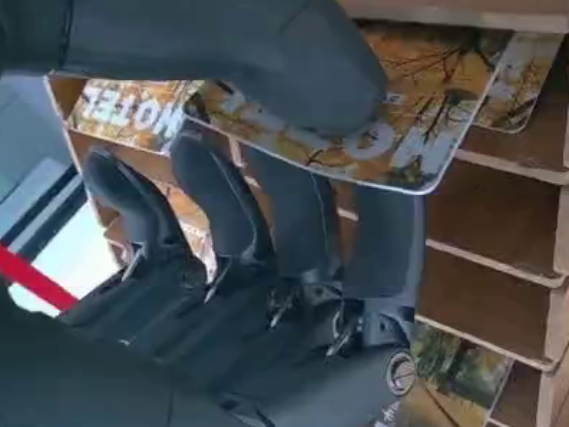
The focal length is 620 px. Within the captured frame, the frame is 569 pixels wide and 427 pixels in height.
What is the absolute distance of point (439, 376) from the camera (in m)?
0.190

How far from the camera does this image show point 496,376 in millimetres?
181

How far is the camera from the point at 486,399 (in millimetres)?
180

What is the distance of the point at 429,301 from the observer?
0.598 ft

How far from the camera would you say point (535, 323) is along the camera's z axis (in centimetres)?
16.4

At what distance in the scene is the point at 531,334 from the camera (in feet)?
0.533

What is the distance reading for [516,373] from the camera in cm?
18.2

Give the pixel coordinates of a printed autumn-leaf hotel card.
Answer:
(393,112)
